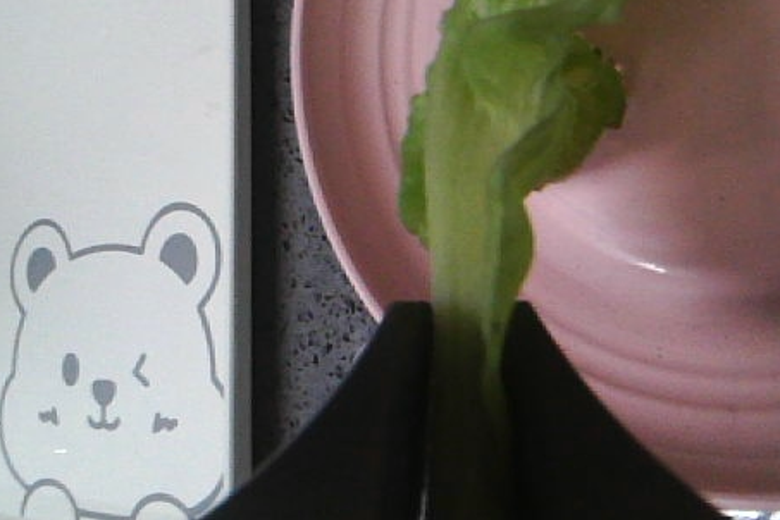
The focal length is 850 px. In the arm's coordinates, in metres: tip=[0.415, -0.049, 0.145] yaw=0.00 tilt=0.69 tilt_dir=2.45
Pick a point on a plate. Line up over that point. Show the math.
Plate: pixel (770, 274)
Going straight down, the gripper lands at: (638, 312)
Offset right in the image ≈ 0.027 m
Offset up in the image ≈ 0.010 m
Image right, in the arm's axes = (cos(yaw), sin(yaw)) = (cos(0.00), sin(0.00)) = (1.000, 0.000)
Image up, in the arm's axes = (-sin(yaw), cos(yaw)) = (0.000, 1.000)
Move = offset right * image right + offset up * image up = 0.027 * (1.000, 0.000) + 0.010 * (0.000, 1.000) = (0.027, 0.010) m
Target = tip + move = (0.415, -0.049) + (0.027, 0.010) = (0.442, -0.039) m
Distance to move = sqrt(0.027^2 + 0.010^2) = 0.029 m
Lined up already (within 0.02 m)? 0.029 >= 0.02, so no
